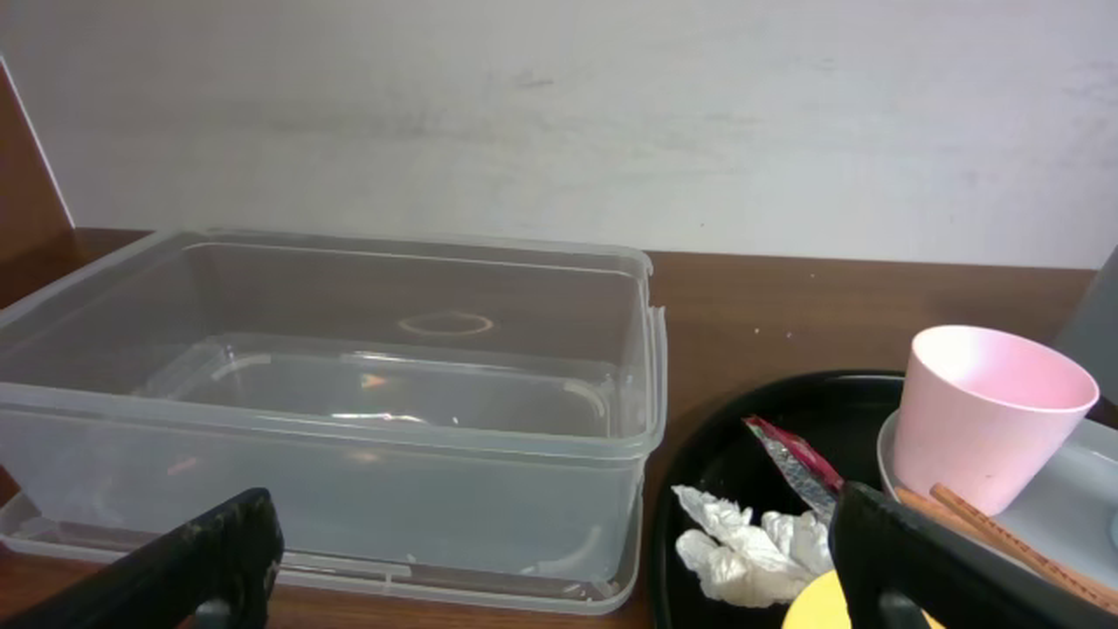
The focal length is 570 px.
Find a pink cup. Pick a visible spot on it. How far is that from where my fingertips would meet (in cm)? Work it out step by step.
Where the fingertips would meet: at (554, 516), depth ≈ 9.5 cm
Pink cup: at (965, 439), depth ≈ 28.1 cm
Ahead = object depth - fingertip depth = 28.1 - 9.5 = 18.6 cm
Right of the fingertips ≈ 20.3 cm
Down from the fingertips ≈ 2.8 cm
Distance = √(ahead² + right² + down²) = √(18.6² + 20.3² + 2.8²) = 27.7 cm
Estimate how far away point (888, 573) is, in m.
0.080
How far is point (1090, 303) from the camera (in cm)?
44.1
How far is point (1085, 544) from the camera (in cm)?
29.5
